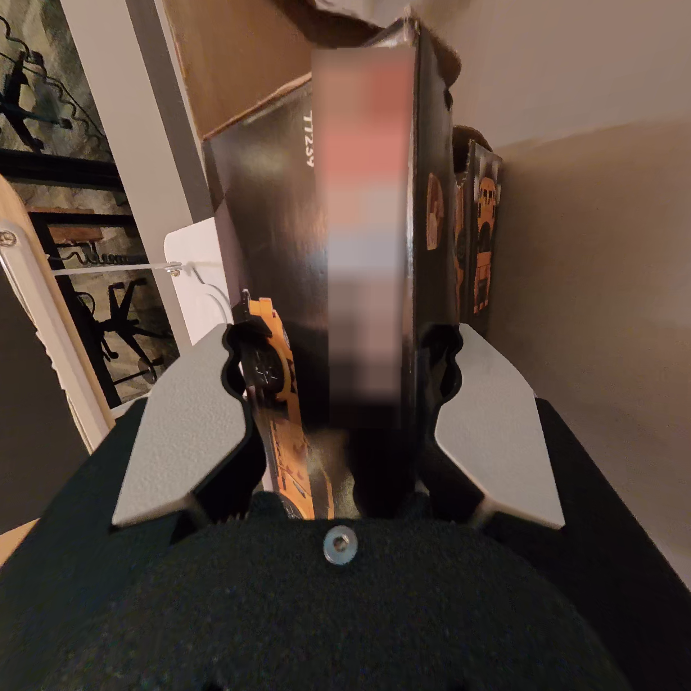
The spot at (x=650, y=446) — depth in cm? 17.5 centimetres.
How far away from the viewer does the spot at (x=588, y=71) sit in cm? 14.3 centimetres.
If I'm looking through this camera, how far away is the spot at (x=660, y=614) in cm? 4.5 centimetres.
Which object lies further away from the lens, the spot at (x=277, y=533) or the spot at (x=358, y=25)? The spot at (x=358, y=25).
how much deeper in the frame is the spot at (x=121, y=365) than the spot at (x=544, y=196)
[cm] 259.2 centimetres.
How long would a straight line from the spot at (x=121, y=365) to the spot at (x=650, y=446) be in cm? 347.1 centimetres.
